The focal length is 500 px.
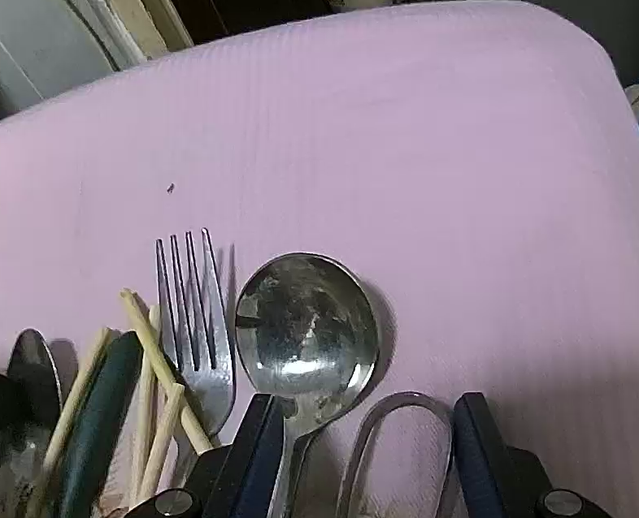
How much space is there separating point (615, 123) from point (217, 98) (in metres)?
0.154

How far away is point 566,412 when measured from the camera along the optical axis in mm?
104

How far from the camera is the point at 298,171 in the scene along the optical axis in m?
0.170

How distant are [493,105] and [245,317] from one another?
0.350 ft

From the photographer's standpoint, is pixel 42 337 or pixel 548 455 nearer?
pixel 548 455

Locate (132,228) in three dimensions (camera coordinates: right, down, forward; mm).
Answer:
(-73, -12, 185)

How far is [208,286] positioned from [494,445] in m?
0.105

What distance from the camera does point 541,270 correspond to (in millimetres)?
124

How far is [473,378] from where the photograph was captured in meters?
0.118

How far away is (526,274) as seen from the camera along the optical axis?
126mm

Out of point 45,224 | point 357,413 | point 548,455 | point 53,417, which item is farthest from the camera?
point 45,224

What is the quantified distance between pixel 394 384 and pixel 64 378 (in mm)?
121

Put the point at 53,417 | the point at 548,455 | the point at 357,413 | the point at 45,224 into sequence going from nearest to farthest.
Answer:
the point at 548,455 → the point at 357,413 → the point at 53,417 → the point at 45,224

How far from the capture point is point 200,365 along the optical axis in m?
0.148

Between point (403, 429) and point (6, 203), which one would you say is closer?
point (403, 429)

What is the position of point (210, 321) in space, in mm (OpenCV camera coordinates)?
(-35, 19, 154)

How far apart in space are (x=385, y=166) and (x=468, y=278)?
0.160 ft

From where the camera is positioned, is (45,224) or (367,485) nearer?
(367,485)

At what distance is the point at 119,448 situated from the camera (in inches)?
5.60

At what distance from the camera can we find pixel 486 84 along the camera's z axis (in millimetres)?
164

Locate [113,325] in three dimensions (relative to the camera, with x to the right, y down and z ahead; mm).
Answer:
(-75, 23, 169)

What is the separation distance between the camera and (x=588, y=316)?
0.372 feet

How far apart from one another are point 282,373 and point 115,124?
15.2cm
